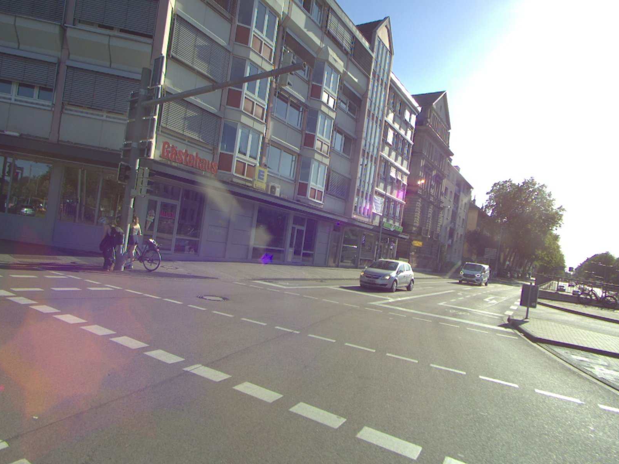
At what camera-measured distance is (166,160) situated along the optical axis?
15.2 metres

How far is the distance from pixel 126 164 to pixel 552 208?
81747 mm

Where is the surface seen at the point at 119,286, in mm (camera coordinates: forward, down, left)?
(9084, 1265, 4576)

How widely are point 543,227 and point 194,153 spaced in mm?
76360

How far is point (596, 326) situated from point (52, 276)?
1836cm

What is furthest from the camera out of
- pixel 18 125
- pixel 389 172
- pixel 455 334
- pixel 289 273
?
pixel 389 172

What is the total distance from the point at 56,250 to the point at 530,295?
55.4 ft

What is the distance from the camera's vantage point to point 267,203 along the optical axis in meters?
20.2

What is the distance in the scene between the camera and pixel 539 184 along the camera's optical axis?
246 feet

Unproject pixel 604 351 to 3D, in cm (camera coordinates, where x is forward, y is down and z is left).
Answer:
(879, 264, -676)

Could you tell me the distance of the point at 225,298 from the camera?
9.45 metres

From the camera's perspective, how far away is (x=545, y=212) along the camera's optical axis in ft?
239

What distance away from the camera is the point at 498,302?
1984 cm

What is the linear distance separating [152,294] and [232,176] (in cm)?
1062

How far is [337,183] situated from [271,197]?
894 cm

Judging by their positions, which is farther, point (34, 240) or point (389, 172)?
point (389, 172)

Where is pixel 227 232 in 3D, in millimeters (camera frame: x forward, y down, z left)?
(19333, 12, 4162)

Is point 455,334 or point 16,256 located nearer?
point 455,334

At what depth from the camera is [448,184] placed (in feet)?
196

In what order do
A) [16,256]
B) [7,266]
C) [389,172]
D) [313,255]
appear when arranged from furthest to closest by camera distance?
[389,172] → [313,255] → [16,256] → [7,266]

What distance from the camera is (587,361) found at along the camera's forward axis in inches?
303

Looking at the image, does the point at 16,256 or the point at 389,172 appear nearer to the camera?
the point at 16,256

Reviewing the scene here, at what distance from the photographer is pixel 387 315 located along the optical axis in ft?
34.3
